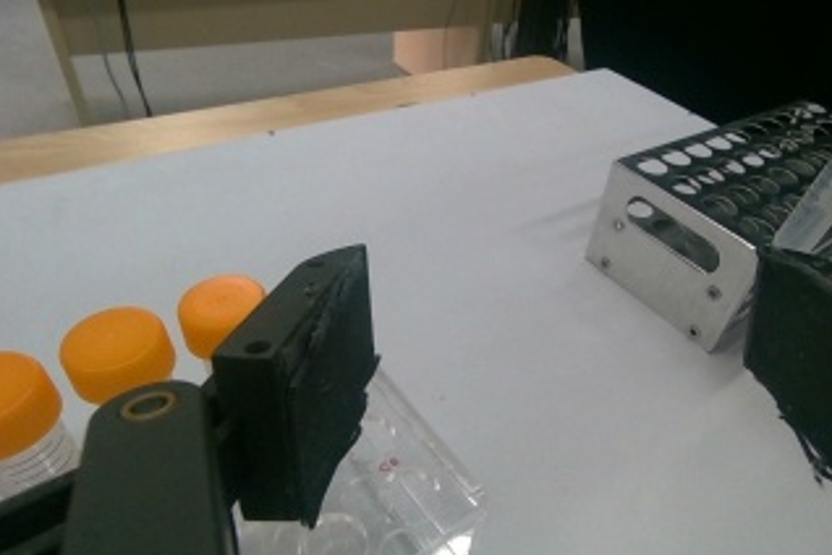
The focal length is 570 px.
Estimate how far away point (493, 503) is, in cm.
23.9
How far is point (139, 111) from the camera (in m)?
1.440
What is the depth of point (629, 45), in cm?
141.0
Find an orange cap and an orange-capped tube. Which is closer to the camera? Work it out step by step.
Orange cap: pixel (3, 396), depth ≈ 11.2 cm
Orange-capped tube: pixel (218, 302), depth ≈ 14.0 cm
Depths: 11.2 < 14.0
Closer: orange cap
